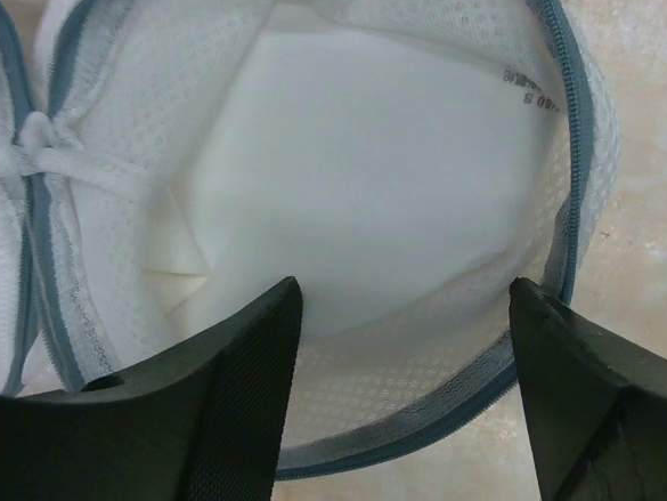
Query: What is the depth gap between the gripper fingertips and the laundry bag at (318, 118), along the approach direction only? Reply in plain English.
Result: 60 mm forward.
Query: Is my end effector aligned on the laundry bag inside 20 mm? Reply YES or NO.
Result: NO
